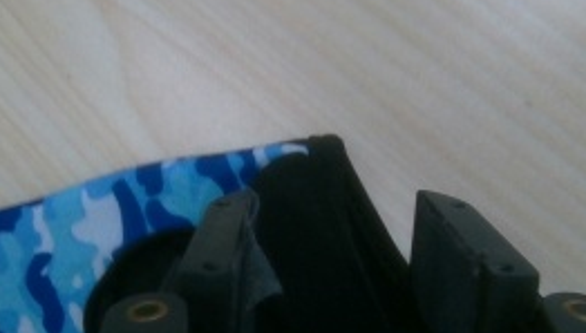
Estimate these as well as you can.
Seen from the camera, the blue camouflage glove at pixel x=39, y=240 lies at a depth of 0.101 m.
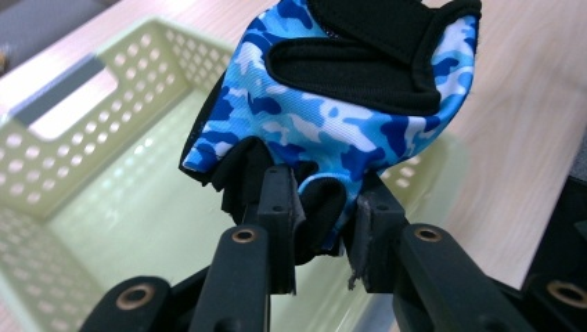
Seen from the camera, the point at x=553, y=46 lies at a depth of 0.303 m.
